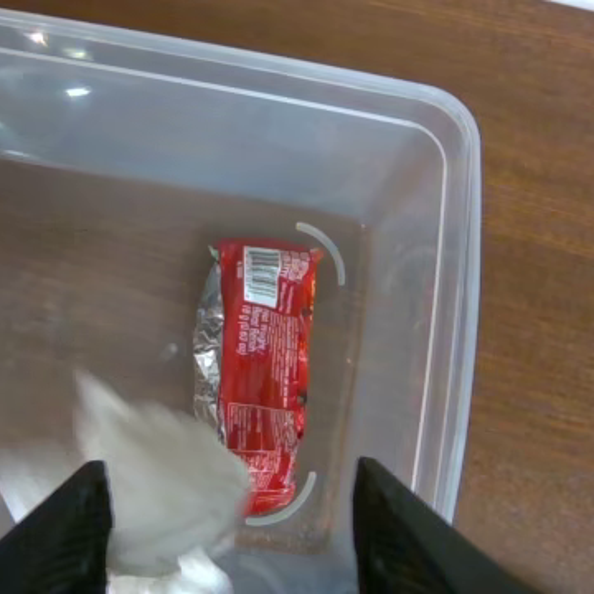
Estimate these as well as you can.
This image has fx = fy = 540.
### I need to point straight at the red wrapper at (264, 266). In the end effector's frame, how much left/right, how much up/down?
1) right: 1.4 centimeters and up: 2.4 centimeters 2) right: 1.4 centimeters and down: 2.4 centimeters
2

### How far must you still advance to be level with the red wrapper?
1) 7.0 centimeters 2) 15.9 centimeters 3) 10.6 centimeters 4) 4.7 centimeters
2

